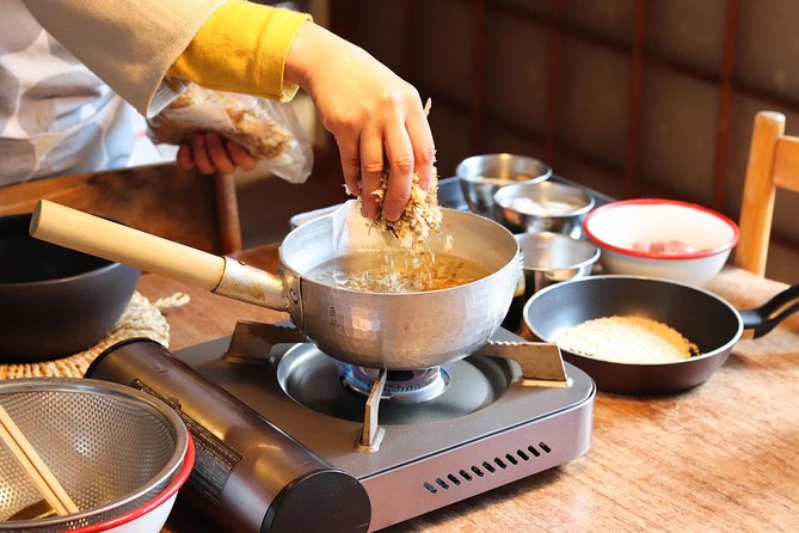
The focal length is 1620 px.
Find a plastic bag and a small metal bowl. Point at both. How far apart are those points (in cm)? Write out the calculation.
Plastic bag: pixel (239, 127), depth ≈ 158.8 cm
Small metal bowl: pixel (542, 208), depth ≈ 164.8 cm
Gap in the image plane ≈ 31.3 cm
Depth gap = 164.8 − 158.8 = 6.0 cm
Total distance = √(gap in the image plane² + depth gap²) = √(31.3² + 6.0²) = 31.9 cm
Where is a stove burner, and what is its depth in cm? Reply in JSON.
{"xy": [346, 404], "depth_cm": 126.3}
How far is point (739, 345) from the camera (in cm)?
143.8
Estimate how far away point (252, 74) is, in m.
1.250
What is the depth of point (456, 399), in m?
1.265
